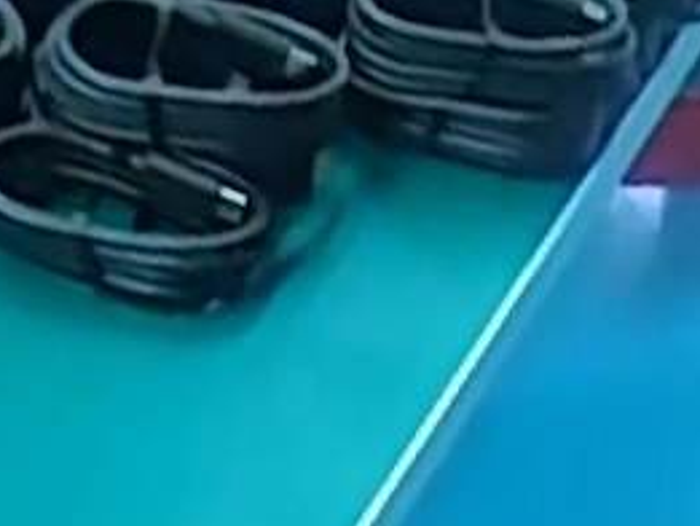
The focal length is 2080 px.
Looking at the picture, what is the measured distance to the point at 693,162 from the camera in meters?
1.446

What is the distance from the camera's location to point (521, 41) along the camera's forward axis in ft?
1.724

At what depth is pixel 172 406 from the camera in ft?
1.658

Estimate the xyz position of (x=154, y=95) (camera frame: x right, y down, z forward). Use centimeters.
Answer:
(-4.6, -4.0, 50.6)

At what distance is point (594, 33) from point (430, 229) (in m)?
0.065

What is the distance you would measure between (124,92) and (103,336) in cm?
5.9

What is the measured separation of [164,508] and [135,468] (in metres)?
0.012

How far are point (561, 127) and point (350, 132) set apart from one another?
5.7 centimetres

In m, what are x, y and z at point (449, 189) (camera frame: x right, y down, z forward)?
(0.026, -0.019, 0.543)

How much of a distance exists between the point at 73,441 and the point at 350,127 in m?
0.114

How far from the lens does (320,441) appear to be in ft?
1.681

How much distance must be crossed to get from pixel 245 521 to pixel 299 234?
0.073 m

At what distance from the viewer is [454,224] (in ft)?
1.753

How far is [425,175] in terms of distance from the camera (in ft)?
1.786

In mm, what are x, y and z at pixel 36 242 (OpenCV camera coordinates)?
(-74, -5, 506)

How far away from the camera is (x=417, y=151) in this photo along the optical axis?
55.1 cm

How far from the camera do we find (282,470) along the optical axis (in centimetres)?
50.8

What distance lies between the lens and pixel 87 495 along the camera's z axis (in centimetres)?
50.1
